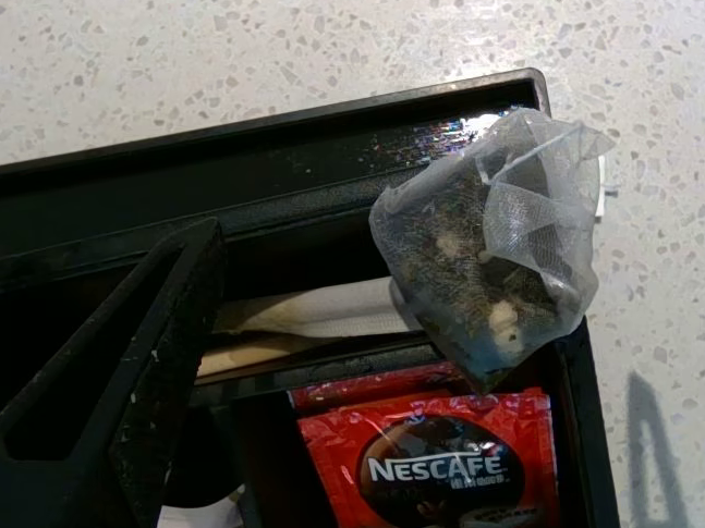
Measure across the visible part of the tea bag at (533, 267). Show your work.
True size ≈ 3.9 cm
Edge pixels: (459, 150), (573, 331)
Apparent size = √((573 − 459)² + (331 − 150)²) = 214 px
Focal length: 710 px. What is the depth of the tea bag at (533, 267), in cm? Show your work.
Distance = focal length × true size ÷ apparent size = 710 × 3.9 ÷ 214 = 12.9 cm
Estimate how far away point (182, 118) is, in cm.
24.3
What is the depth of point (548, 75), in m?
0.230
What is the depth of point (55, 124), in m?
0.246
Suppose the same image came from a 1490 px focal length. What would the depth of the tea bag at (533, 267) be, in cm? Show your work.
Distance = focal length × true size ÷ apparent size = 1490 × 3.9 ÷ 214 = 27.2 cm
